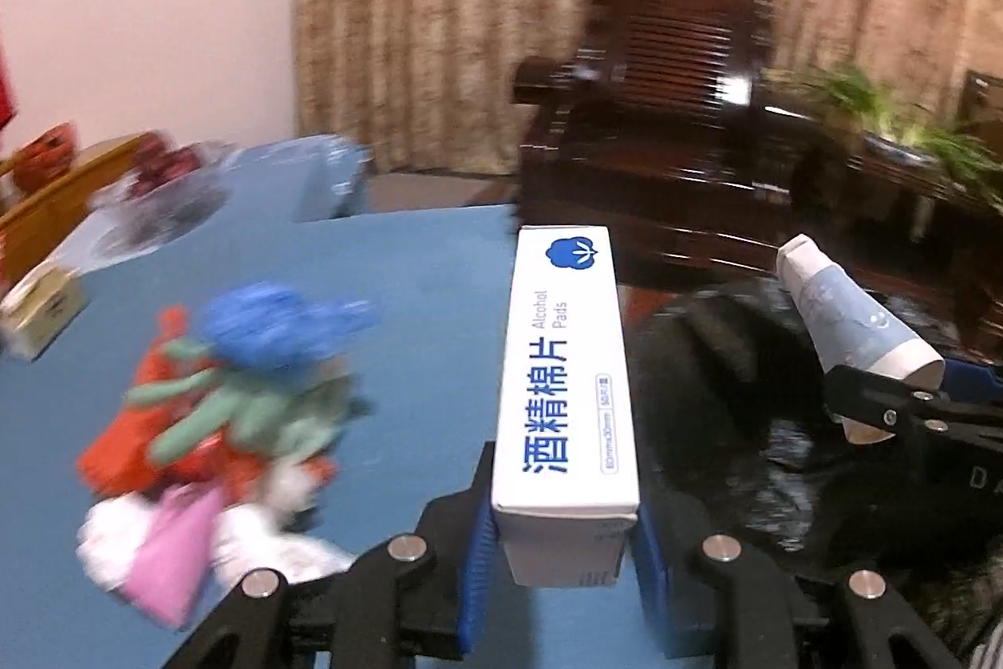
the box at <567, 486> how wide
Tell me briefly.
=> The box at <567, 486> is roughly 2.9 centimetres across.
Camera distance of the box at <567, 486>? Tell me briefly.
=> From the viewpoint of this photo, the box at <567, 486> is 9.2 centimetres away.
